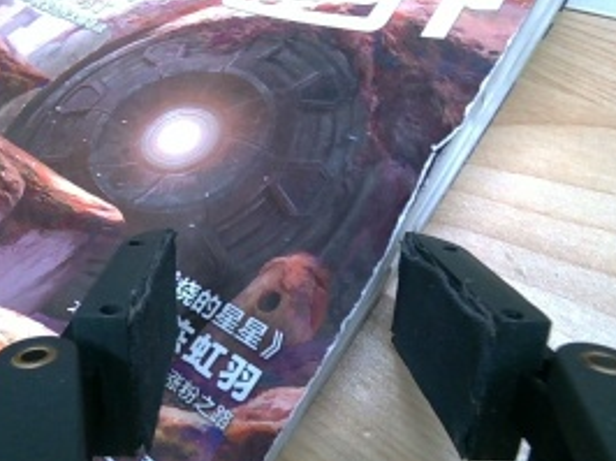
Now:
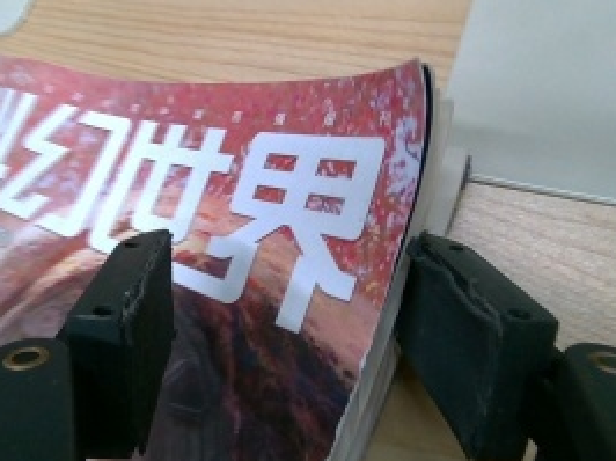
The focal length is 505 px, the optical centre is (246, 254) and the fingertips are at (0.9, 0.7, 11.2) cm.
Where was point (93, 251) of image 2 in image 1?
[228, 8]
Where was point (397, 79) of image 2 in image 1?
out of view
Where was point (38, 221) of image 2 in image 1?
out of view
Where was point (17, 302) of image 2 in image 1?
[138, 38]
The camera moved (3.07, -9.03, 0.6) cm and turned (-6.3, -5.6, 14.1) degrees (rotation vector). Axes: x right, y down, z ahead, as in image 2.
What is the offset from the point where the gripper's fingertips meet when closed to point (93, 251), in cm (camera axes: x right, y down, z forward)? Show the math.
In image 1: (228, 8)
Lens distortion: small
With the camera's turn undone = (228, 8) rotated by (6.3, 5.6, -14.1) degrees = (207, -56)
Disparity in y = -56 − 251 = -307 px
Pixels from centre = -56 − 254 = -310 px
Depth = (focal length × move down − pixels from centre × move ahead) ÷ disparity = (505 × (-9.03) − (-310) × 0.6) ÷ (-307) = (-4560.15 − (-186)) ÷ (-307) = -4374.15 ÷ (-307) = 14.2 cm
Right of the camera = (x − centre x) × depth ÷ focal length = (93 − 246) × 14.2 ÷ 505 = -4.3 cm
Down from the camera = (y − centre y) × depth ÷ focal length = (251 − 254) × 14.2 ÷ 505 = -0.1 cm
Offset = (right, down, depth) − fingertips = (-4.3, -0.1, 14.2) − (0.9, 0.7, 11.2) = (-5.2, -0.8, 3.0) cm
Is that point where the fingertips would close? no
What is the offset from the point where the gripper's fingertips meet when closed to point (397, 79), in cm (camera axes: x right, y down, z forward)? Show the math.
In image 1: out of view, so can't triangulate
Estimated depth ≈ 10.6 cm
Right of the camera = (x − centre x) × depth ÷ focal length = (397 − 246) × 10.6 ÷ 505 = 3.2 cm
Down from the camera = (y − centre y) × depth ÷ focal length = (79 − 254) × 10.6 ÷ 505 = -3.7 cm
Offset = (right, down, depth) − fingertips = (3.2, -3.7, 10.6) − (0.9, 0.7, 11.2) = (2.3, -4.4, -0.6) cm
Is that point where the fingertips would close? no
